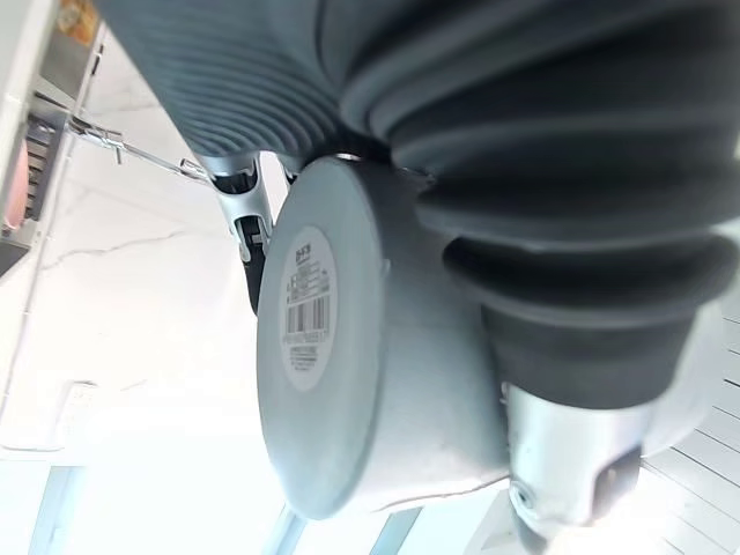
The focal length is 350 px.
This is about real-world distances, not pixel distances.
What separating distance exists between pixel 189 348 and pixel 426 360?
1242mm

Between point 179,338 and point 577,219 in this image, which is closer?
point 577,219

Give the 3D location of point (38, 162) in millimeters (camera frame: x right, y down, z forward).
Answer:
(-672, -244, 679)

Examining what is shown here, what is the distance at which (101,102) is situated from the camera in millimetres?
790

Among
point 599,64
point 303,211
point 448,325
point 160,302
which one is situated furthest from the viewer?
point 160,302

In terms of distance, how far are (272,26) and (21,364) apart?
1305 millimetres

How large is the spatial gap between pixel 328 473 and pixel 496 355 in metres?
0.043

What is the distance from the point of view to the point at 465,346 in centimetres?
7.1

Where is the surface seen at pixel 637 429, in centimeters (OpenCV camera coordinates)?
(4.8, 2.7, 6.5)

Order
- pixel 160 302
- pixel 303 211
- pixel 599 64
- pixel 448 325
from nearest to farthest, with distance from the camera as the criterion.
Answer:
pixel 599 64
pixel 448 325
pixel 303 211
pixel 160 302

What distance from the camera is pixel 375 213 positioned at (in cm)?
7.2

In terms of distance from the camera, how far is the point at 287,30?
61 millimetres

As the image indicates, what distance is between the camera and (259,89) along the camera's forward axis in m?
0.076

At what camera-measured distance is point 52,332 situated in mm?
931

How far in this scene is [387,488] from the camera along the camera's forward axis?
0.068m

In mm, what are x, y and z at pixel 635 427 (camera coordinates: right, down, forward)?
(47, 26, 64)

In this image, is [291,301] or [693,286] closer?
[693,286]

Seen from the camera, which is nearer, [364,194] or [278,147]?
[364,194]

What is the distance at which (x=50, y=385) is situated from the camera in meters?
0.978

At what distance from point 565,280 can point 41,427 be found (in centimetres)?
145.5

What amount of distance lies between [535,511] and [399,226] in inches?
2.58

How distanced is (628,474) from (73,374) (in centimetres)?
132.9

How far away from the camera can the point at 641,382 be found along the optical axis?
2.37 inches
